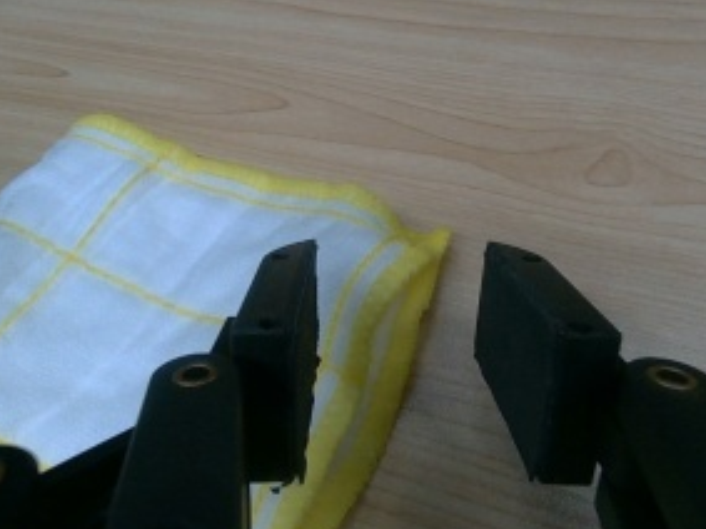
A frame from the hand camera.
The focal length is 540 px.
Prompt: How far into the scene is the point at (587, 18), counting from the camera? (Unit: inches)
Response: 7.4

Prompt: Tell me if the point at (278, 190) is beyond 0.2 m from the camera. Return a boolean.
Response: false

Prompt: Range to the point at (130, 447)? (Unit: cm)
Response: 5.6

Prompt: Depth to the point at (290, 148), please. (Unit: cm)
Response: 17.7

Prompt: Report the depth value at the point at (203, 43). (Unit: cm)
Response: 21.2

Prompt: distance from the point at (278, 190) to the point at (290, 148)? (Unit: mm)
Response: 22

